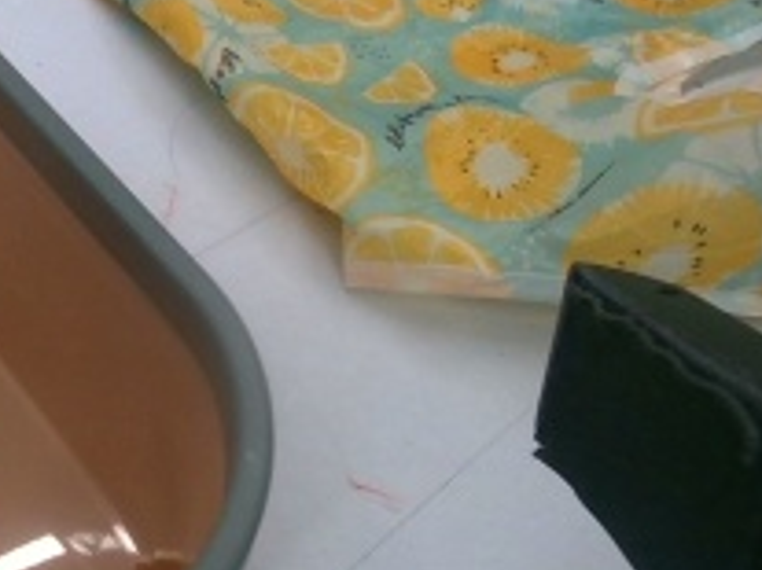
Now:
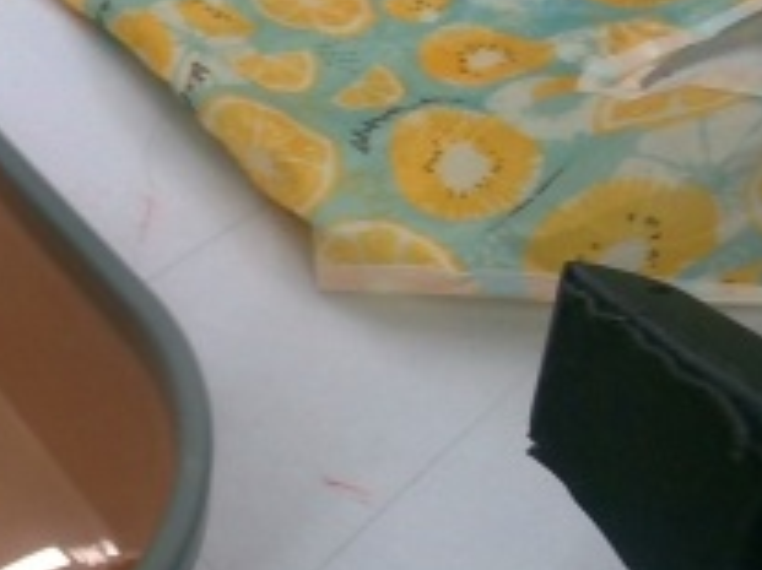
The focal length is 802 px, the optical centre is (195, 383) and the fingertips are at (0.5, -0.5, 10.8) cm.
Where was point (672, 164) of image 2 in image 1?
[722, 170]
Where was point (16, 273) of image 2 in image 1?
[49, 255]
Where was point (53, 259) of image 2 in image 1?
[96, 238]
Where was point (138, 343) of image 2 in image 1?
[189, 331]
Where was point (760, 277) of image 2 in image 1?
out of view
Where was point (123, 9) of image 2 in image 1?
out of view
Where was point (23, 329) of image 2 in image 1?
[50, 314]
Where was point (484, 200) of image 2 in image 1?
[520, 202]
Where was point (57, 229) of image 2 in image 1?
[104, 205]
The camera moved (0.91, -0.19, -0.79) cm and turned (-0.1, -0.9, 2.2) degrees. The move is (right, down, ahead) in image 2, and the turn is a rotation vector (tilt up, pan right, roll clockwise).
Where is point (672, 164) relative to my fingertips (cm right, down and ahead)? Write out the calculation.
In image 1: (722, 170)
Lens distortion: small
With the camera's turn undone = (722, 170) rotated by (0.1, 0.9, -2.2) degrees = (732, 146)
Disparity in x = 732 - 672 = 60 px
Pixels from centre = 732 - 195 = 537 px
Depth = (focal length * move right - pixels from centre * move ahead) / disparity = (802 * 0.91 - 537 * (-0.79)) / 60 = (729.82 - (-424.23)) / 60 = 1154.05 / 60 = 19.2 cm
Right of the camera = (x - centre x) * depth / focal length = (672 - 195) * 19.2 / 802 = 11.4 cm
Down from the camera = (y - centre y) * depth / focal length = (164 - 383) * 19.2 / 802 = -5.2 cm
Offset = (right, down, depth) - fingertips = (11.4, -5.2, 19.2) - (0.5, -0.5, 10.8) = (10.9, -4.7, 8.4) cm
Is that point where the fingertips would close? no
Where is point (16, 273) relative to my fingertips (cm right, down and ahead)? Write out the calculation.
In image 1: (49, 255)
Lens distortion: small
With the camera's turn undone = (49, 255) rotated by (0.1, 0.9, -2.2) degrees = (57, 259)
Disparity in x = 57 - 16 = 41 px
Pixels from centre = 57 - 195 = -138 px
Depth = (focal length * move right - pixels from centre * move ahead) / disparity = (802 * 0.91 - (-138) * (-0.79)) / 41 = (729.82 - 109.02) / 41 = 620.8 / 41 = 15.1 cm
Right of the camera = (x - centre x) * depth / focal length = (16 - 195) * 15.1 / 802 = -3.4 cm
Down from the camera = (y - centre y) * depth / focal length = (273 - 383) * 15.1 / 802 = -2.1 cm
Offset = (right, down, depth) - fingertips = (-3.4, -2.1, 15.1) - (0.5, -0.5, 10.8) = (-3.9, -1.6, 4.3) cm
Is that point where the fingertips would close? no
